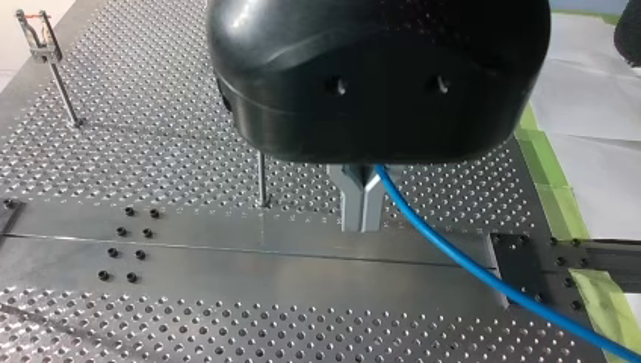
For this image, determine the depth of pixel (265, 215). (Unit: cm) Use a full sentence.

Looking through the camera, pixel (265, 215) is about 57.9 cm away.

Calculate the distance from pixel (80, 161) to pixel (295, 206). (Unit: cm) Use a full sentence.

A straight line from pixel (80, 161) to pixel (295, 206) would be 29.4 cm long.

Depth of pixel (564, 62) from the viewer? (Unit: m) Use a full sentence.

In this image, the depth of pixel (564, 62) is roughly 0.885 m.

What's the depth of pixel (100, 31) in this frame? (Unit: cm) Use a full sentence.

In camera coordinates, pixel (100, 31) has a depth of 82.6 cm.

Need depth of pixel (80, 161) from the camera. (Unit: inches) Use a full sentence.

The distance from the camera to pixel (80, 161) is 24.2 in.

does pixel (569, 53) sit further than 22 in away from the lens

yes

